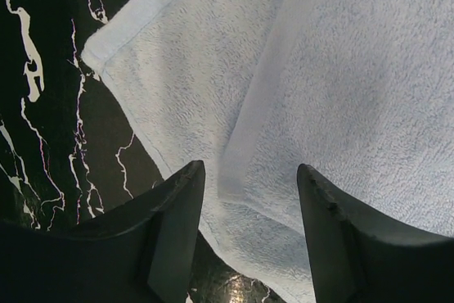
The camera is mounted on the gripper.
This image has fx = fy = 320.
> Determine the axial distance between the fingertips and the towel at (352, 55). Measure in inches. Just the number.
1.5
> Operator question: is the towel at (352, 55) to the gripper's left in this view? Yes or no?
no
